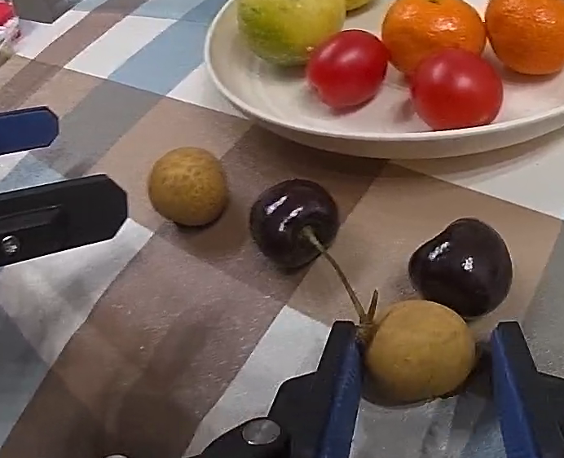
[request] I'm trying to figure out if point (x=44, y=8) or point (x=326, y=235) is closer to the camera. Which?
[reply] point (x=326, y=235)
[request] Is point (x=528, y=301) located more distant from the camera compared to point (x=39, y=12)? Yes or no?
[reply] no
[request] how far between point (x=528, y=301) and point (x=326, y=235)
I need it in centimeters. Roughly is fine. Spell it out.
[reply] seven centimetres
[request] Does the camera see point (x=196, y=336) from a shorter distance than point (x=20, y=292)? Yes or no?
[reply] yes
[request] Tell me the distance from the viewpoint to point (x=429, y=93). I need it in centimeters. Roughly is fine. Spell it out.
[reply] eighteen centimetres
